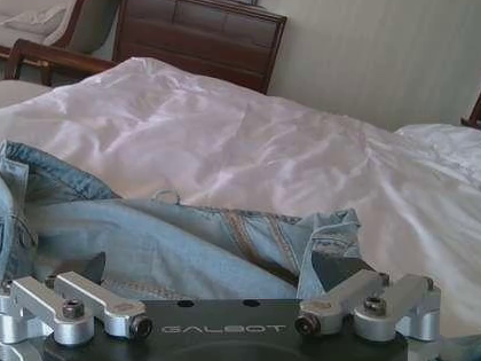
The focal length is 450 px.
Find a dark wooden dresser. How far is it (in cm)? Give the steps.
Pixel: (204, 36)
Endpoints: (118, 20), (276, 52)
Apparent size = sqrt((276 - 118)^2 + (52 - 20)^2) = 161 px
True size: about 113.1 cm
Depth = focal length * true size / apparent size = 450 * 113.1 / 161 = 316.1 cm
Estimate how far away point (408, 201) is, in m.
0.930
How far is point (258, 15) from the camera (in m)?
3.027
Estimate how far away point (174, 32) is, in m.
3.150
